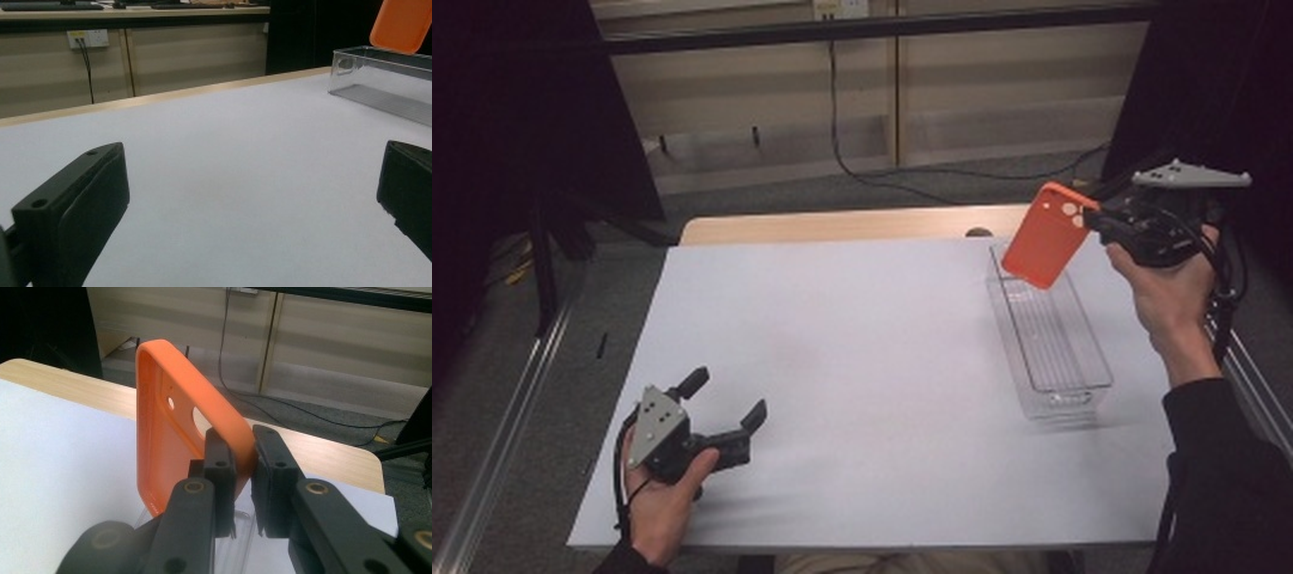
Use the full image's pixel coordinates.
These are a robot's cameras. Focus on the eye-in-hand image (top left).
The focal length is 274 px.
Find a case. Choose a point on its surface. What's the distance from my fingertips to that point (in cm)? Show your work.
Where the fingertips would meet: pixel (249, 154), depth ~ 11.4 cm
Case: pixel (407, 17), depth ~ 39.5 cm
Ahead = object depth - fingertip depth = 39.5 - 11.4 = 28.1 cm
Right of the fingertips ~ 25.5 cm
Down from the fingertips ~ -18.1 cm
Total distance = sqrt(ahead**2 + right**2 + down**2) = sqrt(28.1**2 + 25.5**2 + (-18.1)**2) = 42.0 cm
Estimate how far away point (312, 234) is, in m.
0.200
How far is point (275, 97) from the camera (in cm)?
46.2
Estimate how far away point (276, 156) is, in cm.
29.6
